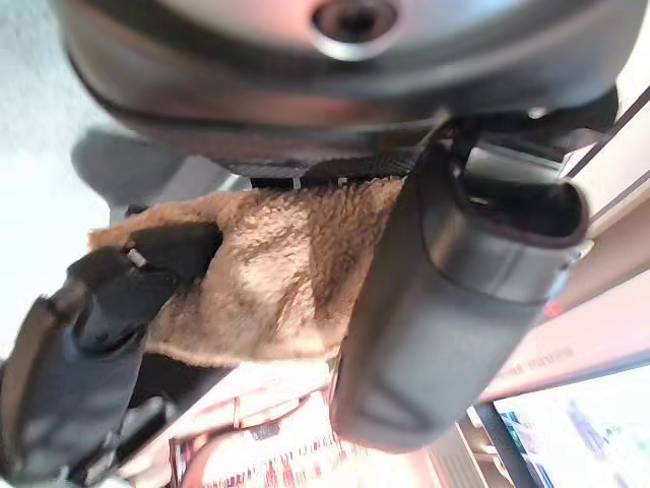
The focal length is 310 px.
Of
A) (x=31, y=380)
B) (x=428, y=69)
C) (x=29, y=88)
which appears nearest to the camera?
(x=428, y=69)

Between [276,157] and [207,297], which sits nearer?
[276,157]

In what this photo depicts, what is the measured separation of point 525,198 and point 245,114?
0.06m

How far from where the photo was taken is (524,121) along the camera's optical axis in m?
0.05

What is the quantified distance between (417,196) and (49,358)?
0.14 m

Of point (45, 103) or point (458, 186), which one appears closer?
point (458, 186)

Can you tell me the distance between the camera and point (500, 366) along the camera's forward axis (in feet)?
0.23

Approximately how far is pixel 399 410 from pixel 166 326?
10.7 cm

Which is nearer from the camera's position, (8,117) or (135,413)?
(135,413)

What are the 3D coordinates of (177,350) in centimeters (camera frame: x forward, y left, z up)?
(13.6, 7.1, -4.1)

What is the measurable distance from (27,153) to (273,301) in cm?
82.0

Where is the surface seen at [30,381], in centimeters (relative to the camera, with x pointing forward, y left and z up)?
(11.3, 11.4, -4.6)

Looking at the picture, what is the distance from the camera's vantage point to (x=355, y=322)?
0.281 ft

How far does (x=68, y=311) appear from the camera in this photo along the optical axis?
4.28 inches

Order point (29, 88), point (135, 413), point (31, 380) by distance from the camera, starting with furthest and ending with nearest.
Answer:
point (29, 88) → point (135, 413) → point (31, 380)

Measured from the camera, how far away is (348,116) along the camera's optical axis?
5.5 centimetres

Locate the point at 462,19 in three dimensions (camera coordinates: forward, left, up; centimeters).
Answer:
(4.3, -1.7, 3.3)

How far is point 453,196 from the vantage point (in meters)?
0.06

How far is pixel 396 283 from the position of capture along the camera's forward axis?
69mm

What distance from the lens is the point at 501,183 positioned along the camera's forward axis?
0.197 ft

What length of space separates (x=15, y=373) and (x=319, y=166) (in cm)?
13.6

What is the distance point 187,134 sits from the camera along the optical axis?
60 millimetres

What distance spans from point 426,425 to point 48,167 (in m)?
0.89
